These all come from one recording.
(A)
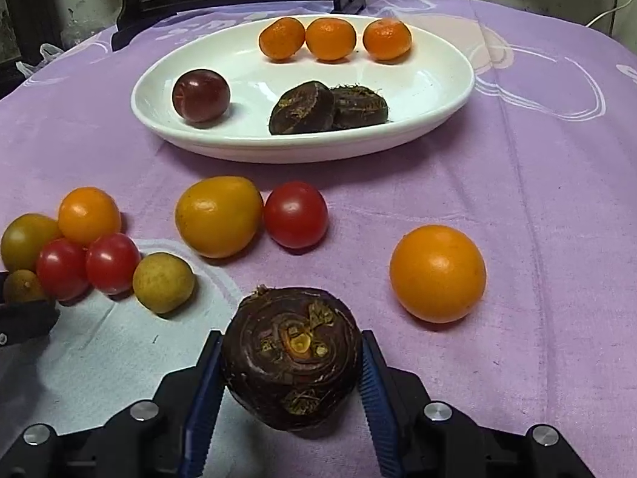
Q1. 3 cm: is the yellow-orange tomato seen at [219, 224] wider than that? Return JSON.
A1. {"answer": true}

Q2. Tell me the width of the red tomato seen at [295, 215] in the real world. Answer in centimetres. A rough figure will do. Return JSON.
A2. {"answer_cm": 3}

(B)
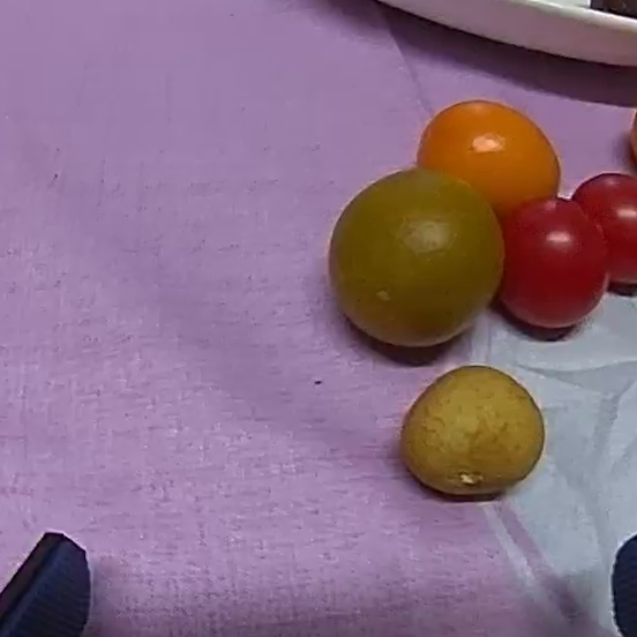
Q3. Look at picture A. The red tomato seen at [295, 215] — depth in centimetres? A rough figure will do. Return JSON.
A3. {"answer_cm": 16}

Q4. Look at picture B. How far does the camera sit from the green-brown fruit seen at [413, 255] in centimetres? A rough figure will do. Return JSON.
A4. {"answer_cm": 14}

